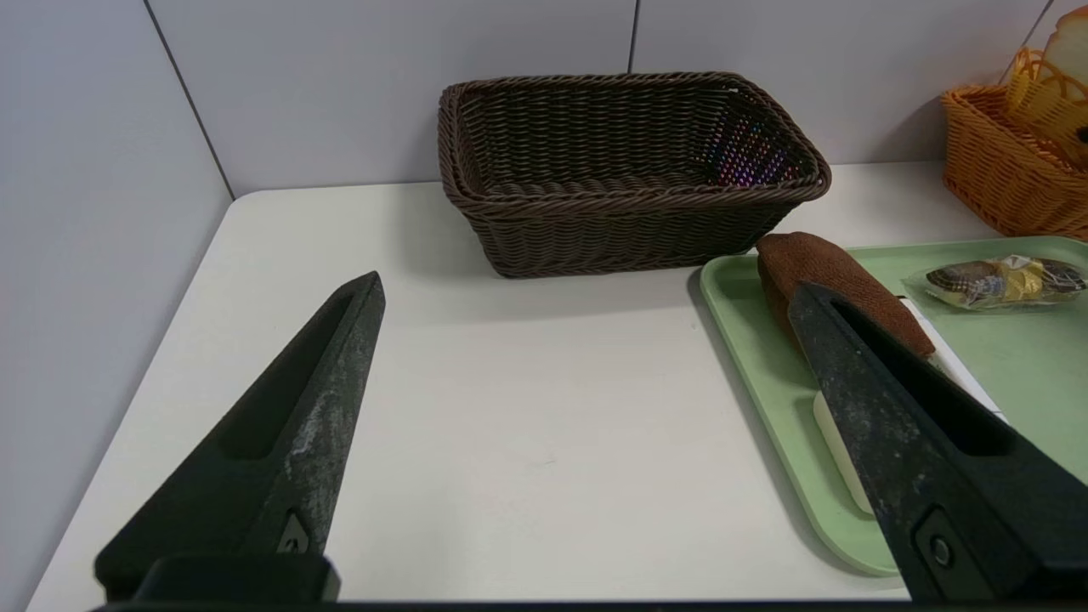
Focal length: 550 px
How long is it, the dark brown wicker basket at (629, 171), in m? It comes to about 0.295 m.
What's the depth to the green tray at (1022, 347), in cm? I'd estimate 42.0 cm.
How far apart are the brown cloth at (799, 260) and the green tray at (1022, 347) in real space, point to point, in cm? Estimated: 19.5 cm.
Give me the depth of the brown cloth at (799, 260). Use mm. I'd estimate 403 mm.
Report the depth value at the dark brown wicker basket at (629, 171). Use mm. About 573 mm from the camera.
